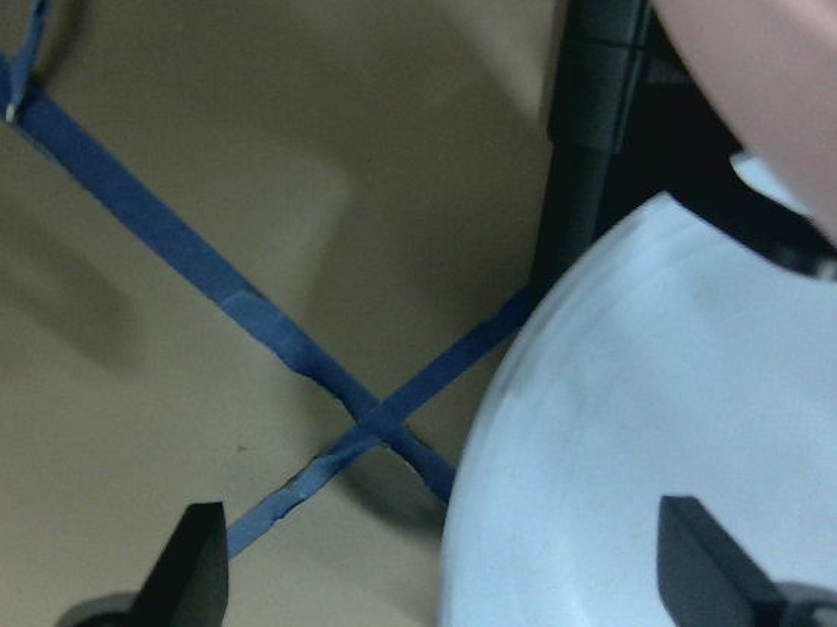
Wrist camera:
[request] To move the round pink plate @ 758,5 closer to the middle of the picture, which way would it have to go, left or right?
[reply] left
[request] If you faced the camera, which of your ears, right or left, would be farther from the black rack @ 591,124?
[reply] right
